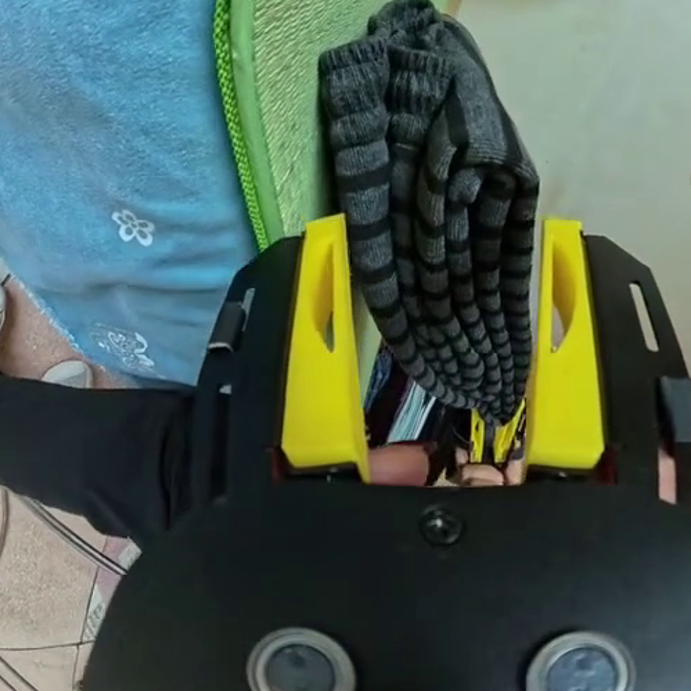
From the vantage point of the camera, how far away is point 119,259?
252 millimetres

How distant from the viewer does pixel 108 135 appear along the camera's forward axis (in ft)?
0.53

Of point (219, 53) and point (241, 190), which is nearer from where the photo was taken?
point (219, 53)

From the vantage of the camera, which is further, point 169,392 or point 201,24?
point 169,392

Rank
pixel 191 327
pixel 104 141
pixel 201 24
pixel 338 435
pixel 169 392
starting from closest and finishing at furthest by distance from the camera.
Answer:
pixel 338 435
pixel 201 24
pixel 104 141
pixel 191 327
pixel 169 392

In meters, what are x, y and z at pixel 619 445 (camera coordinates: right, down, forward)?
(0.049, 0.022, 0.061)

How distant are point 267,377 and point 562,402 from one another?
0.06m

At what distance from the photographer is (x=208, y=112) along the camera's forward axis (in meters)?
0.15

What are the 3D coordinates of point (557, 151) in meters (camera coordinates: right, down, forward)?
(0.665, -0.599, 0.995)

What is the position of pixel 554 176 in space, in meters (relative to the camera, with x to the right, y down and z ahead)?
(0.694, -0.548, 1.082)

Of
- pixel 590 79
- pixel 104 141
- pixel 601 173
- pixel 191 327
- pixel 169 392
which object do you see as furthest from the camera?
pixel 601 173

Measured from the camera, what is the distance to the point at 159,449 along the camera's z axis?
40.6cm

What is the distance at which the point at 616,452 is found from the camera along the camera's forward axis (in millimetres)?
60

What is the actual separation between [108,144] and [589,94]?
1186 mm

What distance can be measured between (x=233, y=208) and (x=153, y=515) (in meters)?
0.33

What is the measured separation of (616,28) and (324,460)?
118.3 centimetres

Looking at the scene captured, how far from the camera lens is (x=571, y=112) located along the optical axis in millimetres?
861

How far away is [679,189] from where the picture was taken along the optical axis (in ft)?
3.02

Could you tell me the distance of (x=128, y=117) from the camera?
0.15 metres

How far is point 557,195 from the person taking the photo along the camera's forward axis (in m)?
1.15

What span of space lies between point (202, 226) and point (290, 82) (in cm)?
9.7

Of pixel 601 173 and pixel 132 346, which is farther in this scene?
pixel 601 173

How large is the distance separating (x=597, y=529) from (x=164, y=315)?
0.36 metres
